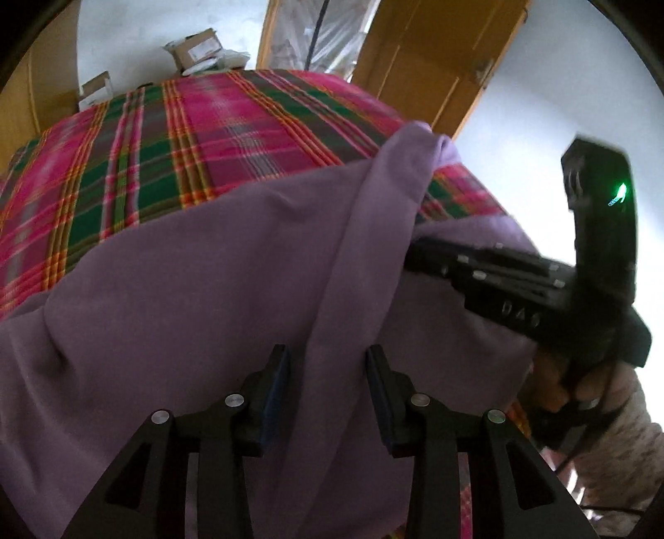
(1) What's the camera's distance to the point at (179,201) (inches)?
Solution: 6.5
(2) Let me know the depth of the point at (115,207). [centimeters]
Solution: 15.0
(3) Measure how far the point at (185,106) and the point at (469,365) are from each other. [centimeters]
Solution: 44.3
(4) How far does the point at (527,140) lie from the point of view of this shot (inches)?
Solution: 34.5
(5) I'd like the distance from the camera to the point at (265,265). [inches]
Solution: 5.1
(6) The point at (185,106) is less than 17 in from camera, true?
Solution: Yes
